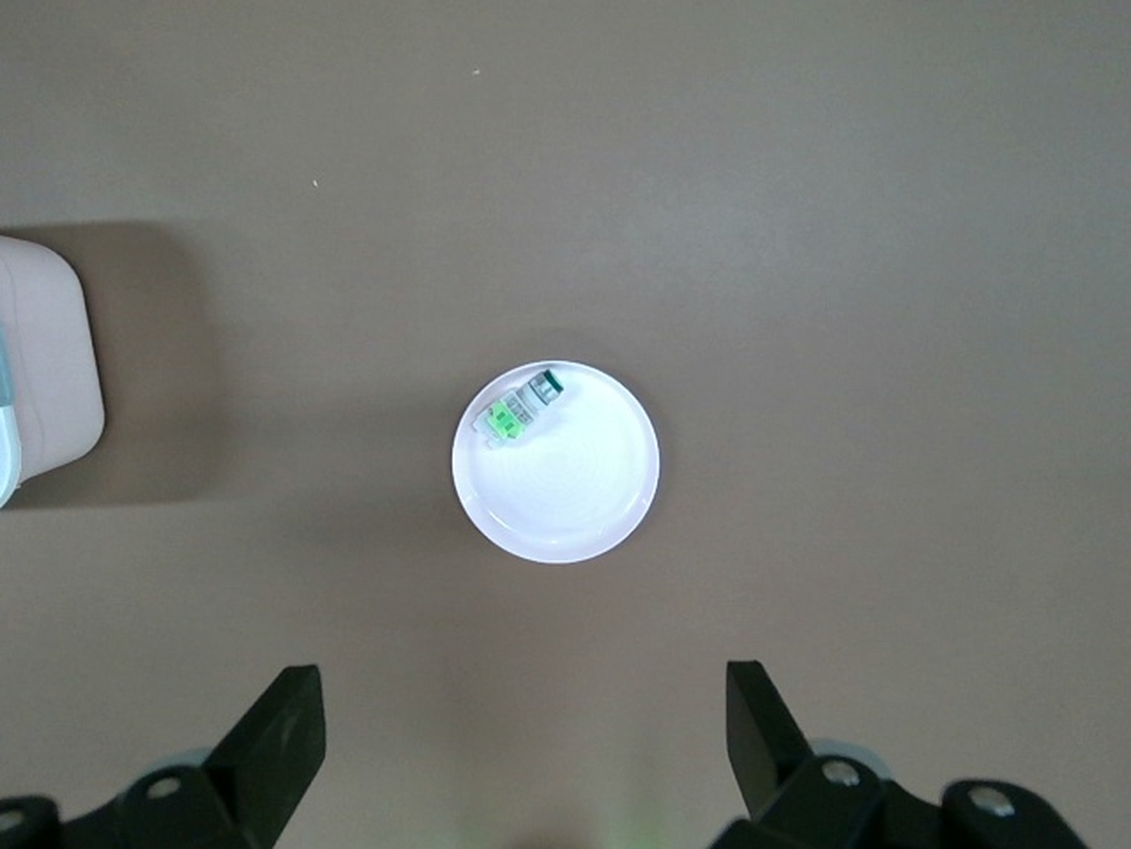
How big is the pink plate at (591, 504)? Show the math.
Real size ≈ 18.6 cm
Edge pixels: (451, 462), (660, 462)
Apparent size = 660 − 451 = 209 px
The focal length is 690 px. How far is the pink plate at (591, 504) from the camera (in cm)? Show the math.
Distance from the camera = focal length × real size / apparent size = 690 × 18.6 / 209 = 61.4 cm
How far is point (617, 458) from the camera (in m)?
0.621
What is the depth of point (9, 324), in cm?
50.2
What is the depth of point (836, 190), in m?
0.577
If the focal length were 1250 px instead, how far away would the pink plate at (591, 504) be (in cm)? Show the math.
Distance from the camera = focal length × real size / apparent size = 1250 × 18.6 / 209 = 111.2 cm
